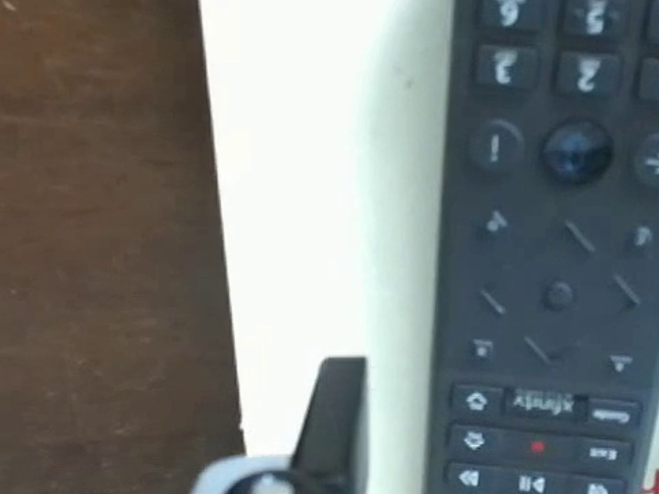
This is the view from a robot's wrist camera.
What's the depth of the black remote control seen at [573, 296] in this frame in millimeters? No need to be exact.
177 mm.

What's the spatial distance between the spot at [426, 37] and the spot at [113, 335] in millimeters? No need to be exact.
88 mm.

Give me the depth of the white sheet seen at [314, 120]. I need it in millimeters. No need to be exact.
191 mm.

